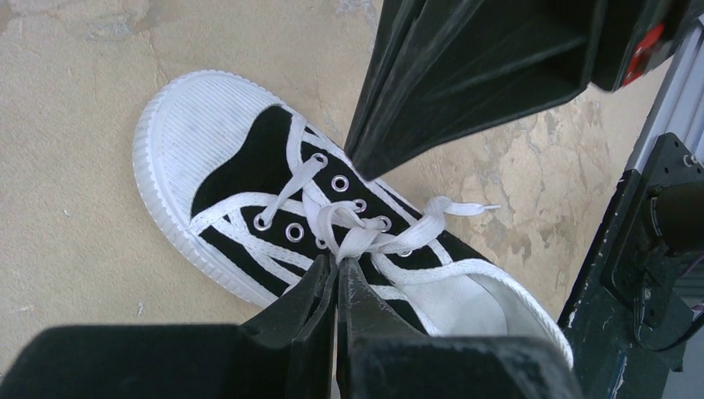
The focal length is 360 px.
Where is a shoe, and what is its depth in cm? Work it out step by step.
Pixel: (260, 199)
Edges: (135, 134), (571, 355)
Apparent size = sqrt((571 - 135)^2 + (355 - 134)^2) = 489 px
Actual size: about 22.4 cm
Depth = focal length * actual size / apparent size = 360 * 22.4 / 489 = 16.5 cm
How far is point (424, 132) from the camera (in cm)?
12.1
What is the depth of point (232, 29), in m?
0.223
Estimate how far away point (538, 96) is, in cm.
11.7
